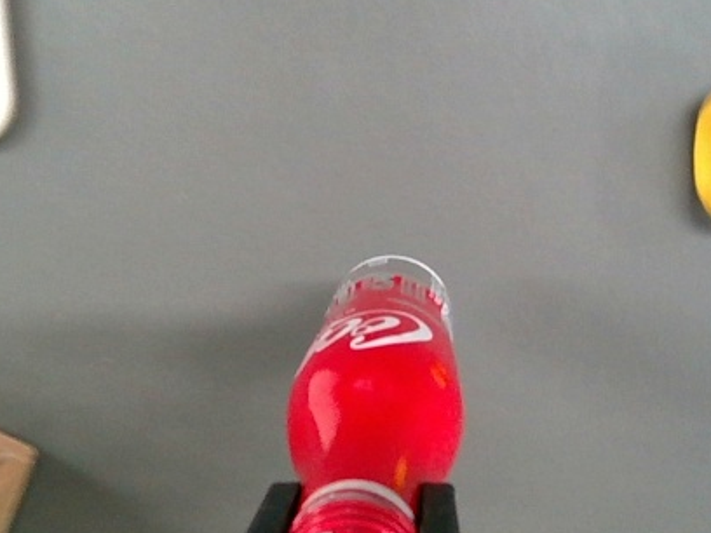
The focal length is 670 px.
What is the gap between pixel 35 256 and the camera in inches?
17.02

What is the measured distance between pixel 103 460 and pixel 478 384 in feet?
0.848

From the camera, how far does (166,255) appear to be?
16.88 inches

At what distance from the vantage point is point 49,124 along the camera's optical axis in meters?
0.416

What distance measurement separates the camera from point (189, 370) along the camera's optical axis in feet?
1.456

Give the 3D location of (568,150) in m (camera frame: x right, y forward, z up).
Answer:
(0.130, 0.405, 0.071)

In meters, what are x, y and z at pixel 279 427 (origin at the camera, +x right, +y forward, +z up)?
(-0.050, 0.449, -0.108)

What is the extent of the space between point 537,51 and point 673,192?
0.122m

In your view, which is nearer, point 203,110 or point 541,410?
point 203,110

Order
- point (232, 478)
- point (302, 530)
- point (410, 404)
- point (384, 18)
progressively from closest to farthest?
point (302, 530), point (410, 404), point (384, 18), point (232, 478)

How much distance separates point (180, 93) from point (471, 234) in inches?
7.67

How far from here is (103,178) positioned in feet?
1.380

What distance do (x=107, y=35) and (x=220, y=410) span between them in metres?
0.241

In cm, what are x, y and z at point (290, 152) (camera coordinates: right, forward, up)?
(-3.9, 41.3, 6.9)

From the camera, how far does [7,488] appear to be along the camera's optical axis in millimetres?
424

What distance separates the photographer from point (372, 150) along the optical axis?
0.410 m

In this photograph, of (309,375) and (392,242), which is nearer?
(309,375)

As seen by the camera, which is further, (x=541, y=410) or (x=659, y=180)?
(x=541, y=410)

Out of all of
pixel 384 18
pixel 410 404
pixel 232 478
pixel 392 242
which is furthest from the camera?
pixel 232 478

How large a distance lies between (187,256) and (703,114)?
0.326 metres

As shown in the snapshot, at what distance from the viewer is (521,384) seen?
1.433 ft

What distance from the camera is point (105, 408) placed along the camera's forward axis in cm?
45.1

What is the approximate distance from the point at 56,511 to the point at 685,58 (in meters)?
0.505
